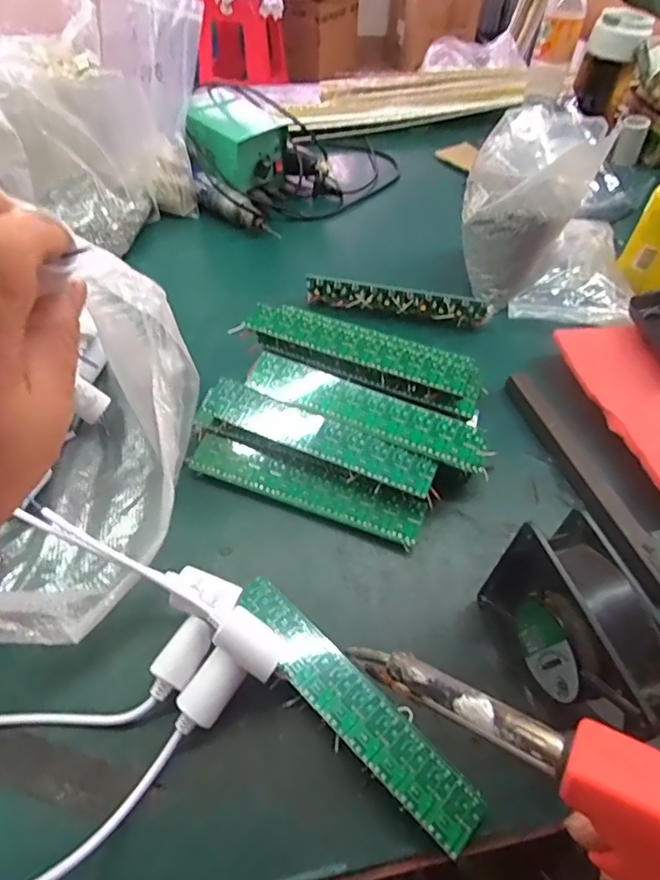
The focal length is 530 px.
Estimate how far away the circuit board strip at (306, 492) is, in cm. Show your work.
Opposite edges: (194, 446), (421, 530)
Actual size ≈ 20.7 cm
Apparent size = sqrt((421 - 194)^2 + (530 - 446)^2) = 242 px
Depth = focal length * actual size / apparent size = 530 * 20.7 / 242 = 45.3 cm
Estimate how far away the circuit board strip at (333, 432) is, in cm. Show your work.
Opposite edges: (206, 393), (433, 480)
Actual size ≈ 20.6 cm
Apparent size = sqrt((433 - 206)^2 + (480 - 393)^2) = 243 px
Depth = focal length * actual size / apparent size = 530 * 20.6 / 243 = 44.9 cm
